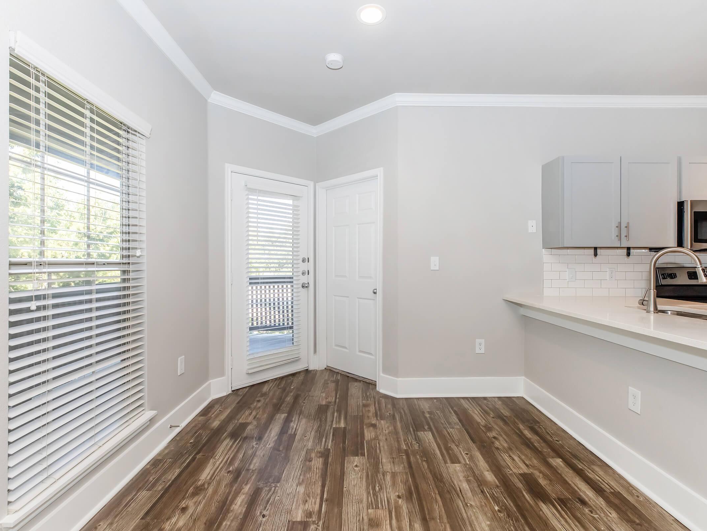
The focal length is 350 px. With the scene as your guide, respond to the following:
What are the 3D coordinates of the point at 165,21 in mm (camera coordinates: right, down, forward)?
(-1113, -1449, 2123)

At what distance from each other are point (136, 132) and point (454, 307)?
2584mm

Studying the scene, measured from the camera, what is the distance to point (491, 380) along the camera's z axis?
9.82ft

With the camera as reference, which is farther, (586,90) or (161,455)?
(586,90)

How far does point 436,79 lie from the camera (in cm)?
271

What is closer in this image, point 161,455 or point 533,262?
point 161,455

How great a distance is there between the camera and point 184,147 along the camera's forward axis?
2.58m

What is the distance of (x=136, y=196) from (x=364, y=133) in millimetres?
2004

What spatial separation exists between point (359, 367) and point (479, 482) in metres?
1.77

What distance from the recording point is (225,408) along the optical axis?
2.80 m

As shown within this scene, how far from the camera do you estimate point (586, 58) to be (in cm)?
237

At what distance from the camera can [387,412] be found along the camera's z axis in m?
2.71

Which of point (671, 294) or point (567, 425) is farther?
point (671, 294)

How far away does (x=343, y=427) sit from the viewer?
245cm

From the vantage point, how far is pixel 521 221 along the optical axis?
2.97 metres

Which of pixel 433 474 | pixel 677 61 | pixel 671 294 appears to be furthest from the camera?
pixel 671 294

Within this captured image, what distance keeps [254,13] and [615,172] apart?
272 cm

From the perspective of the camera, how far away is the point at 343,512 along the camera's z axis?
163 centimetres

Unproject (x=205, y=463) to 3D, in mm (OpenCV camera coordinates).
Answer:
(-840, 1131, 2028)

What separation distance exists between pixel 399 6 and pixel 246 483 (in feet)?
8.93

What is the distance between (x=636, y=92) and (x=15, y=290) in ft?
13.5

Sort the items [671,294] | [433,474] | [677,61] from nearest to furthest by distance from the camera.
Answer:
[433,474], [677,61], [671,294]

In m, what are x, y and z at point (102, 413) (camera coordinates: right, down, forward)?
(-1.23, 0.72, 1.76)
